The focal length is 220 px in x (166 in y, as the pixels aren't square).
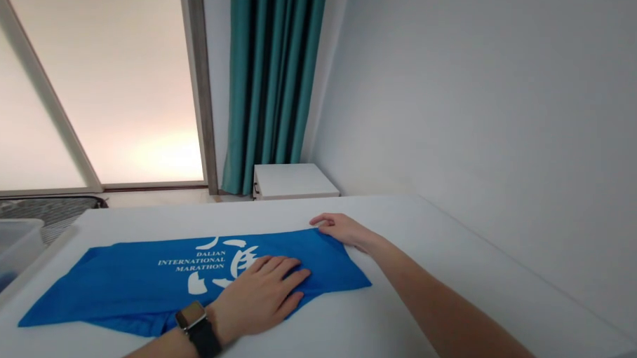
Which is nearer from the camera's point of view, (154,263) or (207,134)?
(154,263)

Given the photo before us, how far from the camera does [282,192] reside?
1233mm

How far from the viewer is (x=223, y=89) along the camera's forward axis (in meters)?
1.04

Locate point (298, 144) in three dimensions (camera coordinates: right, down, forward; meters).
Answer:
(-0.134, -0.301, 1.385)

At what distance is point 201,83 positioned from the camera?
1.03 m

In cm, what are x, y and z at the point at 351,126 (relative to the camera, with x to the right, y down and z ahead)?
(15.4, -34.0, 106.7)

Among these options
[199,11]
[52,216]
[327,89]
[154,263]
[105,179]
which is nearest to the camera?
[154,263]

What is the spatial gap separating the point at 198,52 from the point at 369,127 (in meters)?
0.98

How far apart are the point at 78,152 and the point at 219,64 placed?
4.293ft

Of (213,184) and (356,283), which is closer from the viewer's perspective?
(356,283)

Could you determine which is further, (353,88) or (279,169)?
(279,169)

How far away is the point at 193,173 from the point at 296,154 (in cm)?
92.3

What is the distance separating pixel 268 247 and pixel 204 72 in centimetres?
118.4

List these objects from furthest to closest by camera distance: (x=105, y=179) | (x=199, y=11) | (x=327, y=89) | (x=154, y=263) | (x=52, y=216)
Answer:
(x=105, y=179)
(x=327, y=89)
(x=199, y=11)
(x=52, y=216)
(x=154, y=263)

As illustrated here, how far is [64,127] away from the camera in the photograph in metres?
1.10

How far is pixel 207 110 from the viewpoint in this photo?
46.04 inches

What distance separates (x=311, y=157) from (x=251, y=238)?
47.79 inches

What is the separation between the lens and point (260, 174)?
1361 millimetres

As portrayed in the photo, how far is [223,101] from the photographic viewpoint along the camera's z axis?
1.09 metres

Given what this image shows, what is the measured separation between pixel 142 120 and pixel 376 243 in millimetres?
1607

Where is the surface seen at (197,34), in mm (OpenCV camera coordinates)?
(-574, -925, 874)

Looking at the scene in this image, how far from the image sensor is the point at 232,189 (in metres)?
1.57

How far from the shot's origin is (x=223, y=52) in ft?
3.00
